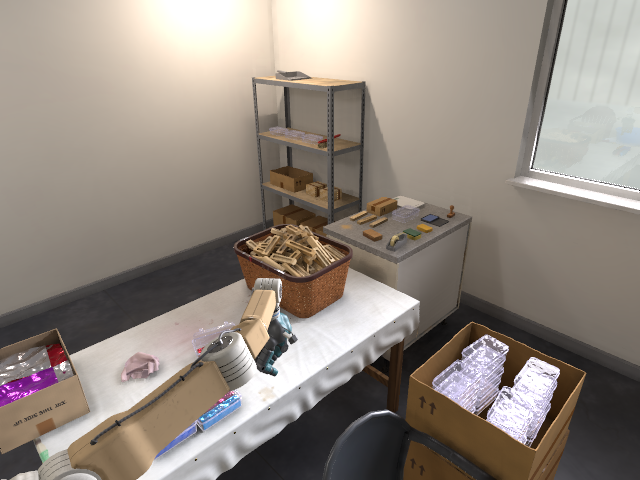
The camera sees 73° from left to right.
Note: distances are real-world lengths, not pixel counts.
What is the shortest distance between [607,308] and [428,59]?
2004 millimetres

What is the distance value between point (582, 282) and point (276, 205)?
3.040 metres

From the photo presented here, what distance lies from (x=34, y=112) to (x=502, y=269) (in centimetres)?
346.7

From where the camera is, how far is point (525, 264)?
118.03 inches

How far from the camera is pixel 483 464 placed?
1.465 meters

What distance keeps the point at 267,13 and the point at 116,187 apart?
208.3 cm

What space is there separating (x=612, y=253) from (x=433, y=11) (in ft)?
6.266

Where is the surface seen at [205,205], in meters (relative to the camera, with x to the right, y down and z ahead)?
(-1.100, -0.332, 4.181)

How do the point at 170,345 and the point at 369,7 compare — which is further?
the point at 369,7

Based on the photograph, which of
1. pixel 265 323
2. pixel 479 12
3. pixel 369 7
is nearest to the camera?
pixel 265 323

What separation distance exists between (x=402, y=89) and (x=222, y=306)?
2142 mm

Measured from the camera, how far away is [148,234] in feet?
12.688

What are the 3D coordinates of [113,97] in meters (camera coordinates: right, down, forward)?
(-1.577, -1.088, 3.323)

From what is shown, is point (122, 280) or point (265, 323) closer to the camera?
point (265, 323)

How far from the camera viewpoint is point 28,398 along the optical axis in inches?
55.87

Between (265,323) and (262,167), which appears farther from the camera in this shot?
(262,167)

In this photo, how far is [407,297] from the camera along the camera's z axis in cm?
221.7

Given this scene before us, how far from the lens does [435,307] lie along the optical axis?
290.6 centimetres

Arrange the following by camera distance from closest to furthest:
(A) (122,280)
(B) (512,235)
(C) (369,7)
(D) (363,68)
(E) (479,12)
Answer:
(E) (479,12) < (B) (512,235) < (C) (369,7) < (D) (363,68) < (A) (122,280)

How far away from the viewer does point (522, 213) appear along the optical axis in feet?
9.516

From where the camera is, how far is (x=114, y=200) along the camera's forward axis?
11.707 feet

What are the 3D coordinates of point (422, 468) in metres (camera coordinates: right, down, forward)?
(0.400, 0.893, 1.700)

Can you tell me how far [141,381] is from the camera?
171.3 centimetres
